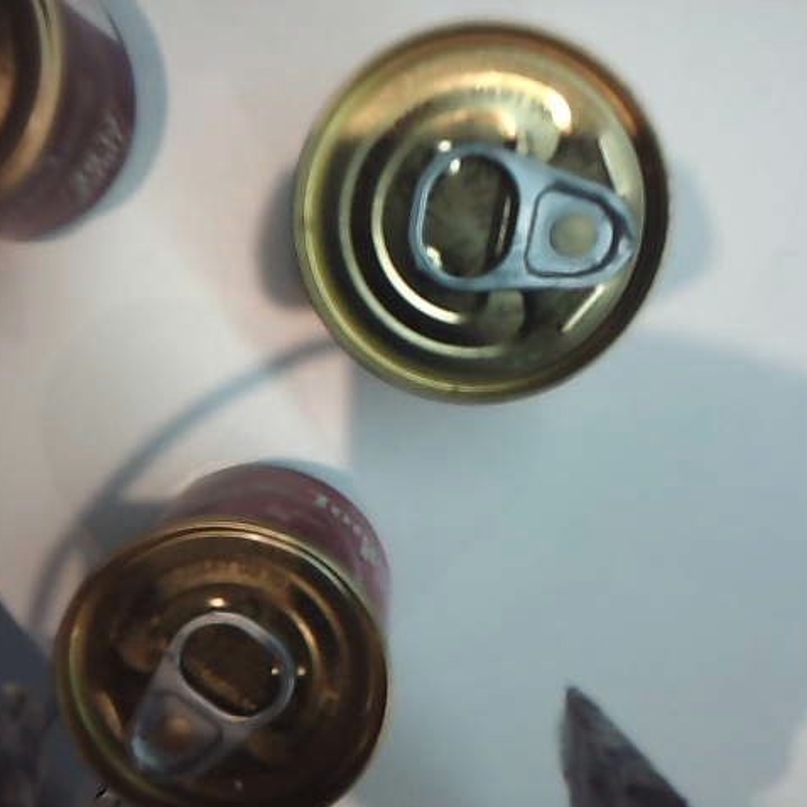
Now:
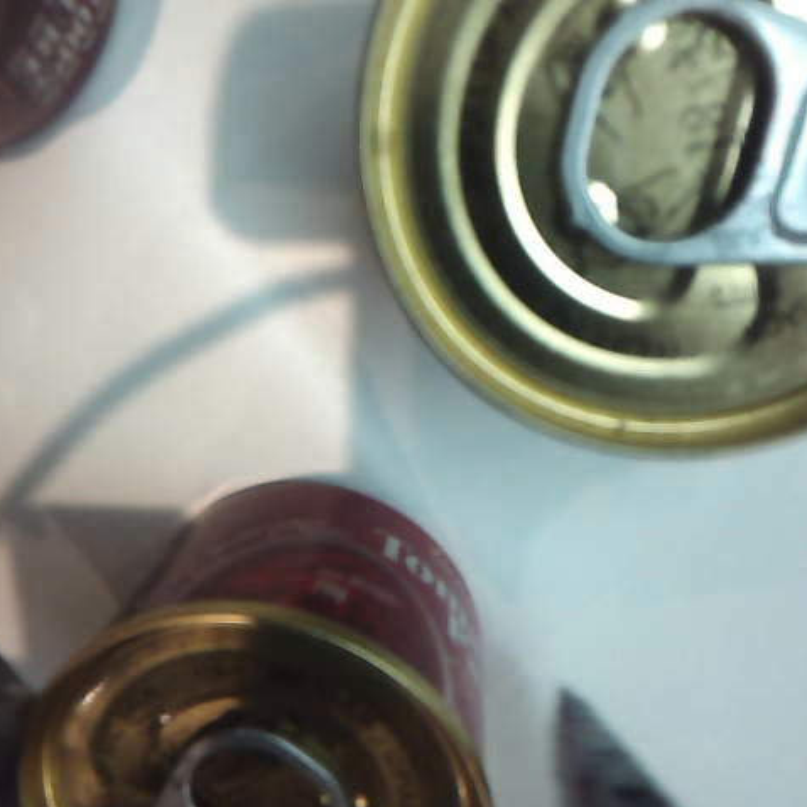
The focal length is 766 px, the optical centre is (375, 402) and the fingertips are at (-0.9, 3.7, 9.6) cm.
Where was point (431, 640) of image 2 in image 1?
[348, 550]
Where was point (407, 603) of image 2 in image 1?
[331, 528]
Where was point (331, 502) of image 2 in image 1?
[282, 473]
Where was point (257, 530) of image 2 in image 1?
[231, 486]
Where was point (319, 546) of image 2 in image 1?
[271, 493]
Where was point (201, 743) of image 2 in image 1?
[189, 625]
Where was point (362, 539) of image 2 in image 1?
[300, 493]
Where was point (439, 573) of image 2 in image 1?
[356, 521]
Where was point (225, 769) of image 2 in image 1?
[206, 644]
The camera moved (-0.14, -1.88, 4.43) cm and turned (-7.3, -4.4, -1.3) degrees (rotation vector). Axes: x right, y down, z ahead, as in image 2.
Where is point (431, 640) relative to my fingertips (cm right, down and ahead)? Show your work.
Same point in image 1: (348, 550)
Lens distortion: small
Without the rotation = (348, 550) rotated by (7.3, 4.4, 1.3) degrees = (405, 451)
Disparity in y = 451 − 640 = -189 px
Pixels from centre = 451 − 402 = 49 px
Depth = (focal length × move down − pixels from centre × move ahead) / disparity = (766 × (-1.88) − 49 × 4.43) / (-189) = (-1440.08 − 217.07) / (-189) = -1657.15 / (-189) = 8.8 cm
Right of the camera = (x − centre x) × depth / focal length = (431 − 375) × 8.8 / 766 = 0.6 cm
Down from the camera = (y − centre y) × depth / focal length = (640 − 402) × 8.8 / 766 = 2.7 cm
From the fingertips = (right, down, depth) − fingertips = (0.6, 2.7, 8.8) − (-0.9, 3.7, 9.6) = (1.5, -1.0, -0.8) cm
Between the fingers? maybe
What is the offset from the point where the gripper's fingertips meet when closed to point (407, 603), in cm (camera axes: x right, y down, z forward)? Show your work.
Same point in image 1: (331, 528)
Lens distortion: small
Without the rotation = (331, 528) rotated by (7.3, 4.4, 1.3) degrees = (388, 429)
Disparity in y = 429 − 603 = -174 px
Pixels from centre = 429 − 402 = 27 px
Depth = (focal length × move down − pixels from centre × move ahead) / disparity = (766 × (-1.88) − 27 × 4.43) / (-174) = (-1440.08 − 119.61) / (-174) = -1559.69 / (-174) = 9.0 cm
Right of the camera = (x − centre x) × depth / focal length = (407 − 375) × 9.0 / 766 = 0.4 cm
Down from the camera = (y − centre y) × depth / focal length = (603 − 402) × 9.0 / 766 = 2.4 cm
From the fingertips = (right, down, depth) − fingertips = (0.4, 2.4, 9.0) − (-0.9, 3.7, 9.6) = (1.3, -1.3, -0.6) cm
Between the fingers? maybe
